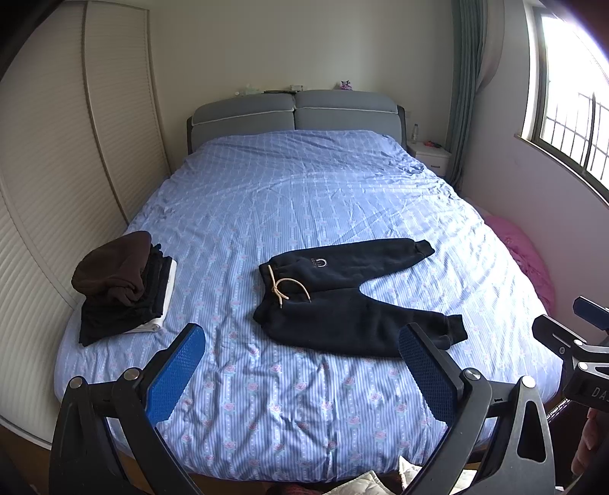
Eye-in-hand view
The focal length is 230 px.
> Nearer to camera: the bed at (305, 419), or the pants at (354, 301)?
The bed
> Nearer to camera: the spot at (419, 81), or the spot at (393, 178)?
The spot at (393, 178)
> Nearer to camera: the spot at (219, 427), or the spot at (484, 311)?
The spot at (219, 427)
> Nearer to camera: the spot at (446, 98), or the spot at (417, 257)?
The spot at (417, 257)
